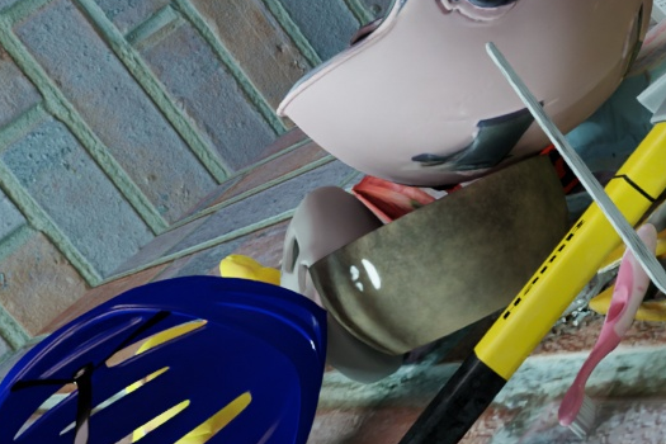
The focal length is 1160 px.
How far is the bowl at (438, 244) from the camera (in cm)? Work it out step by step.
Edges: (331, 320), (567, 204)
True span across the line of sight ≈ 16.0 cm
Span in pixels = sqrt((567 - 331)^2 + (320 - 204)^2) = 263 px
Depth = focal length * true span / span in pixels = 1160 * 16.0 / 263 = 70.6 cm
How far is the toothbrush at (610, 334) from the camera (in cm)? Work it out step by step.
Edges: (653, 225), (570, 429)
True span across the line of sight ≈ 10.7 cm
Span in pixels = sqrt((653 - 570)^2 + (429 - 225)^2) = 220 px
Depth = focal length * true span / span in pixels = 1160 * 10.7 / 220 = 56.4 cm
